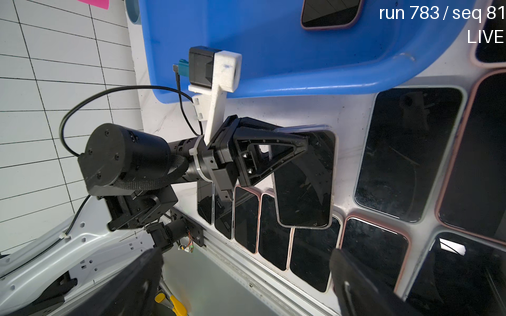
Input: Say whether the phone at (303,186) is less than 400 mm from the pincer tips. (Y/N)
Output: Y
